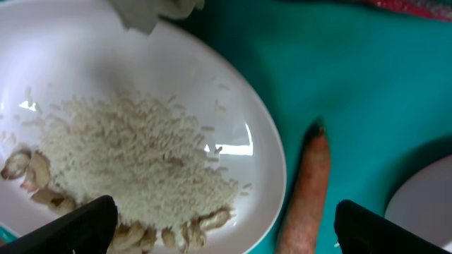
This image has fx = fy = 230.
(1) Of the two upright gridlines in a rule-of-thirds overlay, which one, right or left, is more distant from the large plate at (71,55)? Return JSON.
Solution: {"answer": "right"}
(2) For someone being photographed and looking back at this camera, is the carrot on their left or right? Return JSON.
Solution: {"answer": "left"}
